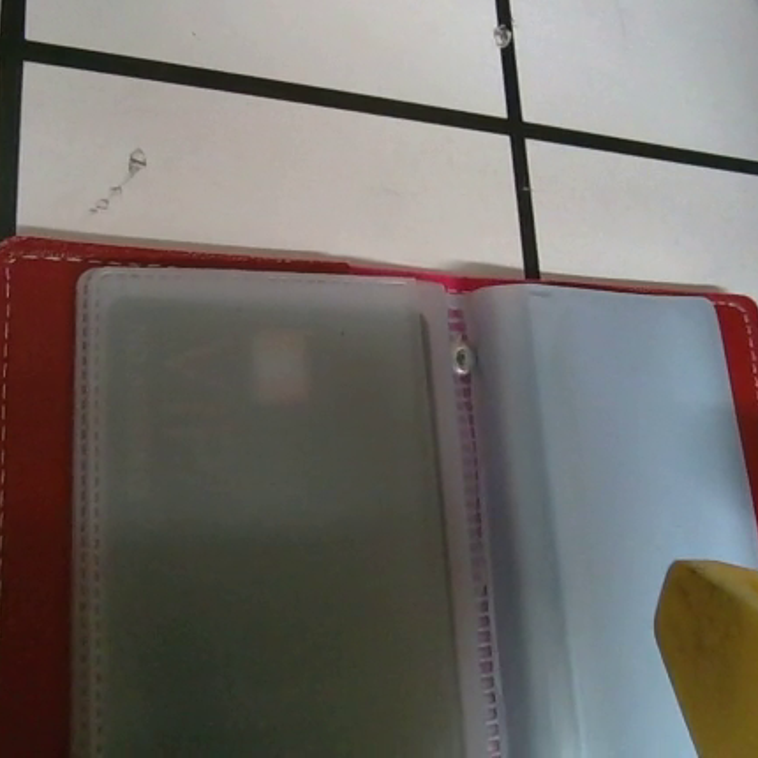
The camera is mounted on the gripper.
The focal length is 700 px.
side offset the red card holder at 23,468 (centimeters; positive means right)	-4
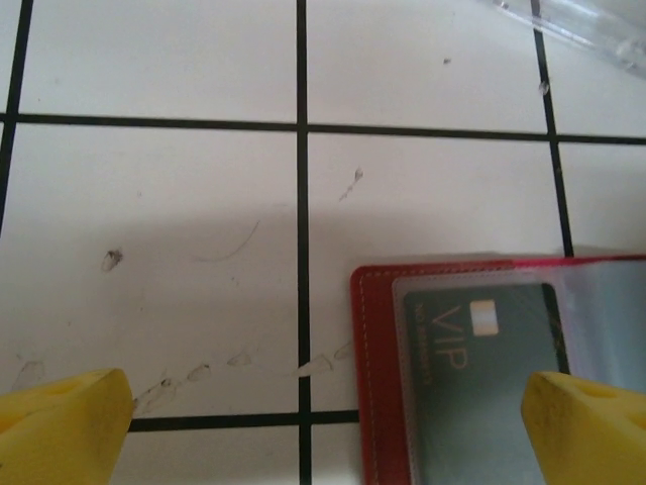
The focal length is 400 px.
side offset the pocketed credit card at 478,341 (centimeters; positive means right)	5
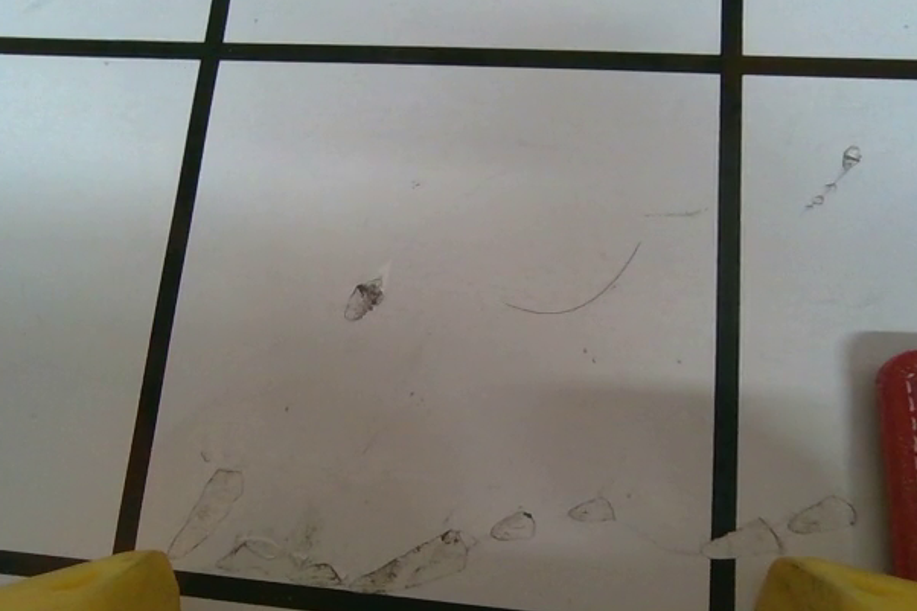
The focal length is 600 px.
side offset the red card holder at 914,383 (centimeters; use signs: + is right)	7
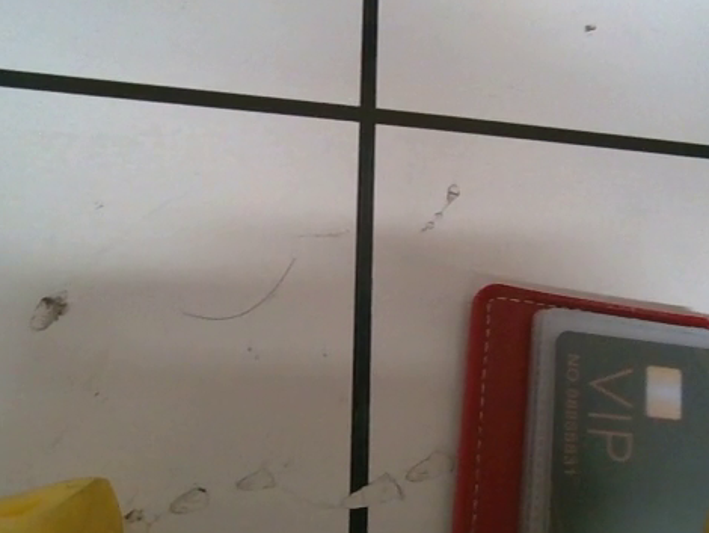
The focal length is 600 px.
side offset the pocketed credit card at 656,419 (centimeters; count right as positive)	5
